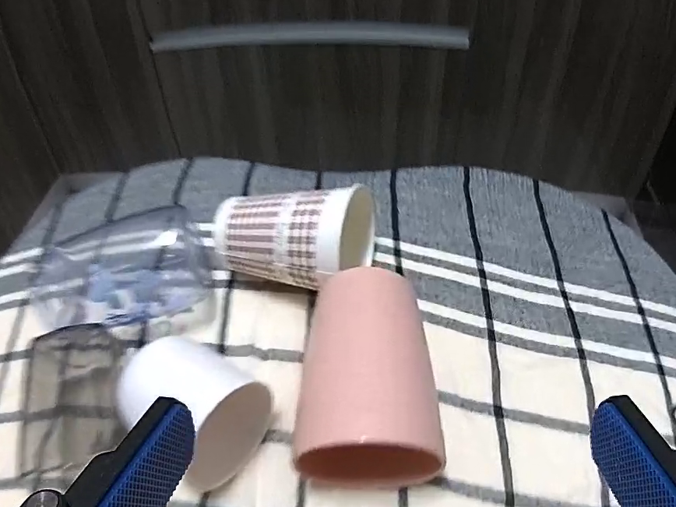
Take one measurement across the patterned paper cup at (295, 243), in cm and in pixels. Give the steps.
Physical size ≈ 6.0 cm
Opposite edges: (290, 192), (300, 288)
Apparent size = √((300 - 290)² + (288 - 192)²) = 97 px
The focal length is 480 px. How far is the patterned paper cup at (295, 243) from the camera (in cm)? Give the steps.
Depth = focal length · physical size / apparent size = 480 · 6.0 / 97 = 29.7 cm
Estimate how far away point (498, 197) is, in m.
0.394
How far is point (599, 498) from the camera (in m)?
0.236
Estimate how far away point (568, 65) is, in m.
0.774
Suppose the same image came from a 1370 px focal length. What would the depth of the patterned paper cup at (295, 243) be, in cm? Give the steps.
Depth = focal length · physical size / apparent size = 1370 · 6.0 / 97 = 84.7 cm
